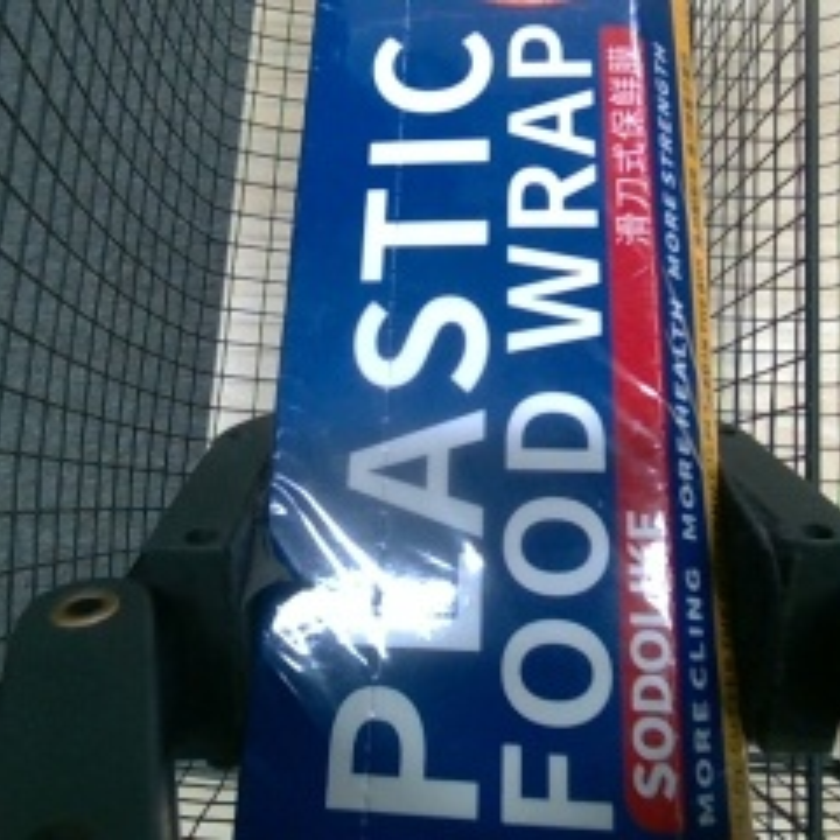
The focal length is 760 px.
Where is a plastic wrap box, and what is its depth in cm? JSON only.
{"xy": [484, 404], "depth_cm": 8.5}
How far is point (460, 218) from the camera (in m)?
0.092
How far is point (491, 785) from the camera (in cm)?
7.3
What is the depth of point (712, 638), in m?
0.075
